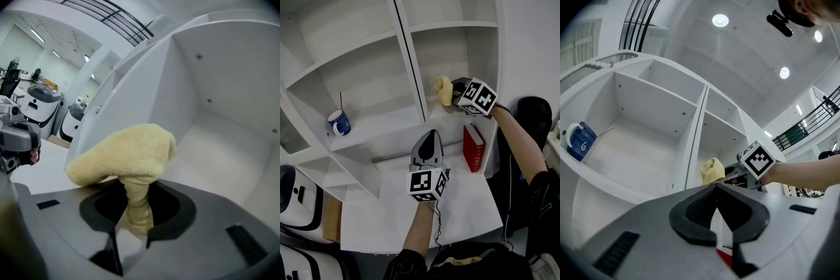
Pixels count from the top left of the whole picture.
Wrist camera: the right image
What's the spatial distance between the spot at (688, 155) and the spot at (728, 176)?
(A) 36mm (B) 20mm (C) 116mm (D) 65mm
(C) 116mm
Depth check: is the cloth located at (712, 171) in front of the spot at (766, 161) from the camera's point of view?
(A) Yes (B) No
(B) No
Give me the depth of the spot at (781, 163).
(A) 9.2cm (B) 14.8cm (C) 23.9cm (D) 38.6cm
(B) 14.8cm
